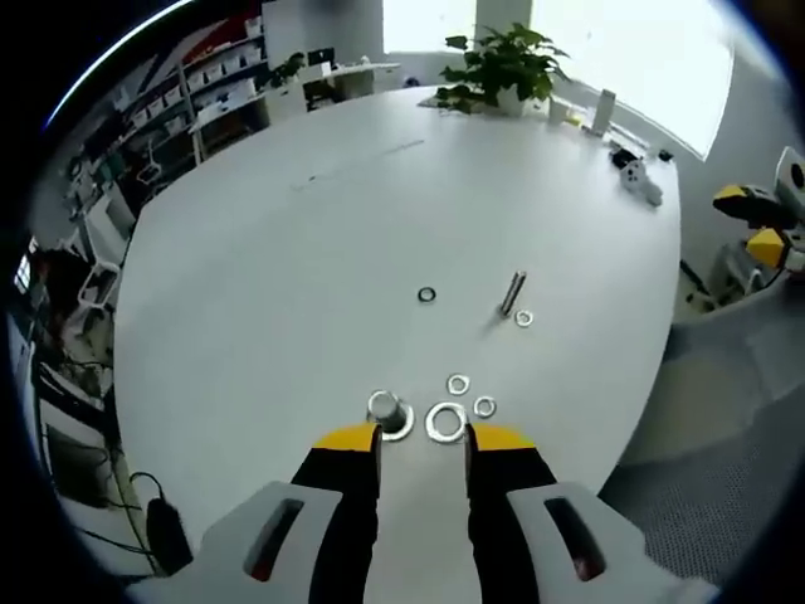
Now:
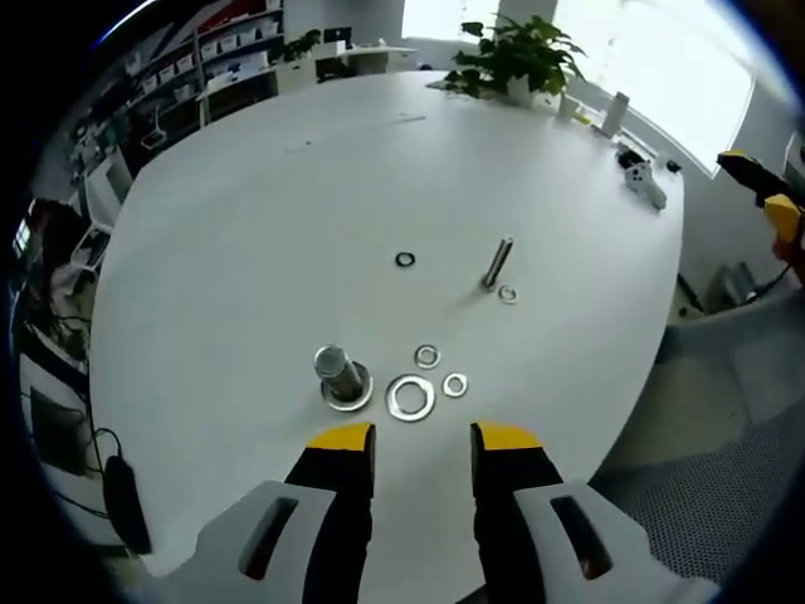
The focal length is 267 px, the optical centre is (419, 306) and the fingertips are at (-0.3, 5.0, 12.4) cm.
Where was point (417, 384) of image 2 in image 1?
[451, 409]
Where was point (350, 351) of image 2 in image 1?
[394, 390]
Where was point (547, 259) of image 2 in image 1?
[555, 279]
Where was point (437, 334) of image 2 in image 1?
[464, 362]
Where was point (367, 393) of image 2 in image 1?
[410, 422]
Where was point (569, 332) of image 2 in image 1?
[580, 346]
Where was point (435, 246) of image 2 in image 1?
[451, 278]
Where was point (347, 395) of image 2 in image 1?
[394, 428]
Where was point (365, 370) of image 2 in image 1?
[406, 403]
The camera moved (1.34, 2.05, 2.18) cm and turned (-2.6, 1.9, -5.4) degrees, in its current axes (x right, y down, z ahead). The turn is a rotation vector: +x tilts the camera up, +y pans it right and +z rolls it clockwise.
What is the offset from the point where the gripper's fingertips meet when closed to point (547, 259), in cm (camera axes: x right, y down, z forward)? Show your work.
Same point in image 1: (555, 279)
Lens distortion: too large to triangulate
Depth ≈ 26.9 cm
Right of the camera ≈ 14.2 cm
Down from the camera ≈ -5.2 cm
Offset = (right, down, depth) - fingertips = (14.2, -5.2, 26.9) - (-0.3, 5.0, 12.4) = (14.5, -10.2, 14.5) cm
Would the fingertips close on that exact spot? no
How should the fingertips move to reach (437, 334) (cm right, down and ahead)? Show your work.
Same point in image 1: (464, 362)
Lens distortion: too large to triangulate
Depth ≈ 21.3 cm
Right of the camera = (x - centre x) · depth / focal length = (437 - 419) · 21.3 / 267 = 1.4 cm
Down from the camera = (y - centre y) · depth / focal length = (334 - 306) · 21.3 / 267 = 2.2 cm
Offset = (right, down, depth) - fingertips = (1.4, 2.2, 21.3) - (-0.3, 5.0, 12.4) = (1.7, -2.8, 8.9) cm
Would the fingertips close on that exact spot? no
